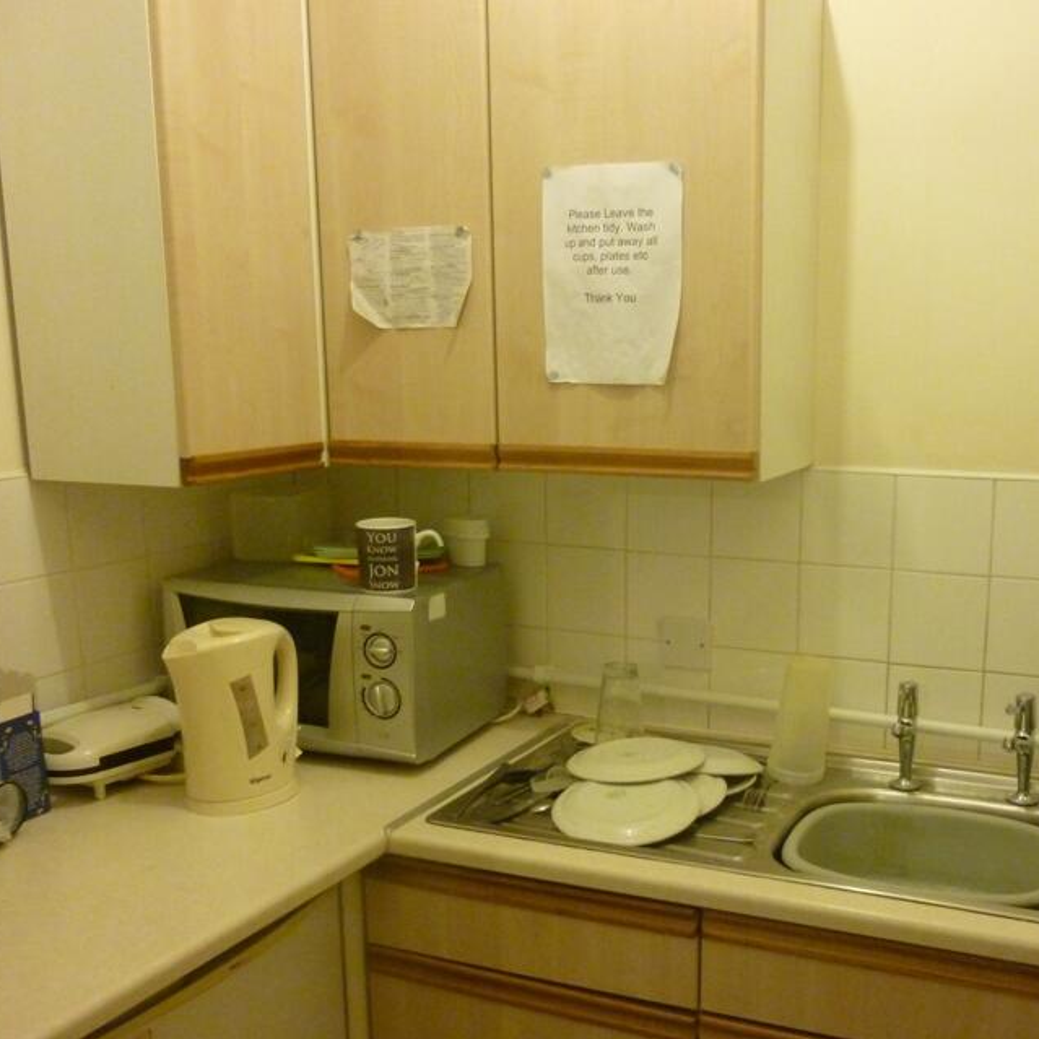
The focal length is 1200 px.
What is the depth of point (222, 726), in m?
1.65
